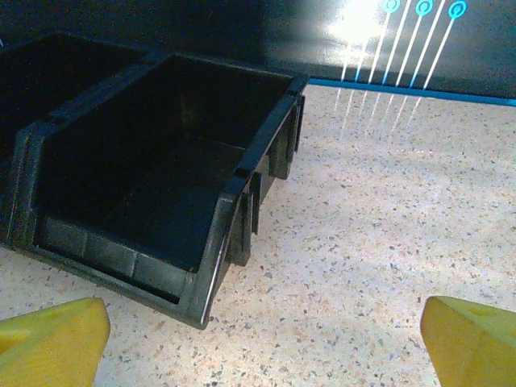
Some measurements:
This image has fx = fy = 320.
TCP to the black bin seen at (162,185) along tool axis (inches) ... 6.4
the black bin seen at (162,185) left-right relation to gripper ... left
